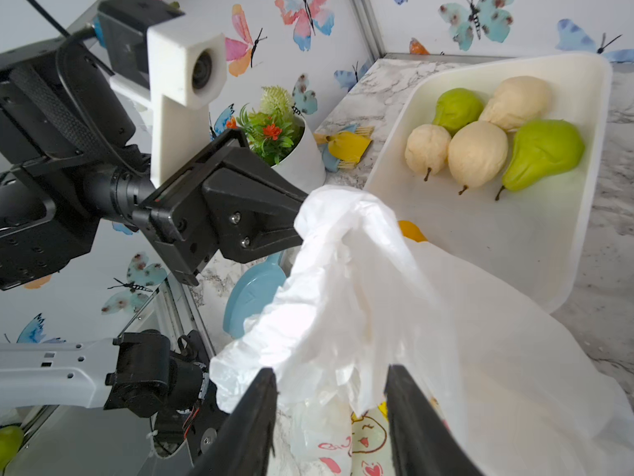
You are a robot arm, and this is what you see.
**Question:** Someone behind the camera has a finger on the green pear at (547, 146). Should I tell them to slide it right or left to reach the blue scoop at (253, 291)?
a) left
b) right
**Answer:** a

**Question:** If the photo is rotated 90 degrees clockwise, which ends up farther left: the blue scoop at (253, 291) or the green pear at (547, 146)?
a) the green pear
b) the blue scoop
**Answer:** b

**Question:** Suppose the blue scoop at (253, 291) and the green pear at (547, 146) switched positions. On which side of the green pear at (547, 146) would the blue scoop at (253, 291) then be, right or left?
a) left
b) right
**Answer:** b

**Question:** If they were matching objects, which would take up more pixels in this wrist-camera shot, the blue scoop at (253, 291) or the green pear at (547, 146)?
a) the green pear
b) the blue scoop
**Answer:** a

